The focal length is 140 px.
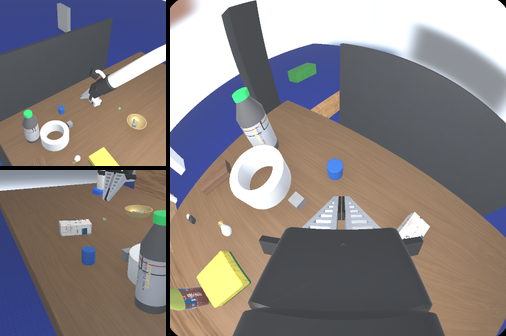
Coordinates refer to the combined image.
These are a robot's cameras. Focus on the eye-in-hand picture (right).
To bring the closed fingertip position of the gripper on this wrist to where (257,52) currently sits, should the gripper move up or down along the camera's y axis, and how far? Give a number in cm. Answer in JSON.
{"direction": "up", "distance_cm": 110.7}

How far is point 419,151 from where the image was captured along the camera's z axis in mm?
601

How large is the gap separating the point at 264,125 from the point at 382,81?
463 millimetres

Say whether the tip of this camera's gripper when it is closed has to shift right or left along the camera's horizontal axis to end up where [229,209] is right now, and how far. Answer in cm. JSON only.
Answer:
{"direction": "left", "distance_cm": 23.0}

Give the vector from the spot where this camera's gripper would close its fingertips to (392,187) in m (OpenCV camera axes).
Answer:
(0.102, 0.008, 0.129)

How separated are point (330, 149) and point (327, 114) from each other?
1.366 metres

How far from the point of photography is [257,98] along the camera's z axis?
4.053 feet

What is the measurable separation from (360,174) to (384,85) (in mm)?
414

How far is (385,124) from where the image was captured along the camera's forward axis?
2.059 feet

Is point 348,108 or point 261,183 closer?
point 261,183

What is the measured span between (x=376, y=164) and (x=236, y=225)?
31.0 cm

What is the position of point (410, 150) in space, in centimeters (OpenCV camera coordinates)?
(35.1, -8.5, 63.2)

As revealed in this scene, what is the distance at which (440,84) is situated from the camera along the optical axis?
1.089 ft

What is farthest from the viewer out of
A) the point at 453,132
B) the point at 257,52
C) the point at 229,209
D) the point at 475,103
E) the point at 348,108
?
the point at 257,52

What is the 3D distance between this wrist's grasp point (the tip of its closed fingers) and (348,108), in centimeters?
66.0

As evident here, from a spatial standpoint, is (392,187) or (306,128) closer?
(392,187)

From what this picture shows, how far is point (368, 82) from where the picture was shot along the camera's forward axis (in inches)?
20.17

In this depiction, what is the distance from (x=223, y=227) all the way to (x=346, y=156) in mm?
290

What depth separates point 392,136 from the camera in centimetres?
65.1

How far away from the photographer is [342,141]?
1.052 ft

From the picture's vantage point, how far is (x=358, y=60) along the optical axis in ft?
1.498

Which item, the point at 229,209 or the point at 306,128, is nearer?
the point at 229,209

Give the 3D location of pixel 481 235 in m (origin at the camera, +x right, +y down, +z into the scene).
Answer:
(0.342, 0.161, 0.193)

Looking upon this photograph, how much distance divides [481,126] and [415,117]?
0.893 feet

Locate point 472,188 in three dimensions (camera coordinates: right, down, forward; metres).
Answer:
(0.663, 0.102, 0.487)

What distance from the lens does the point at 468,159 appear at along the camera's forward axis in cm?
42.8

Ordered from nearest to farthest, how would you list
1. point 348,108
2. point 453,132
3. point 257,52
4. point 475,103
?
point 475,103 → point 453,132 → point 348,108 → point 257,52
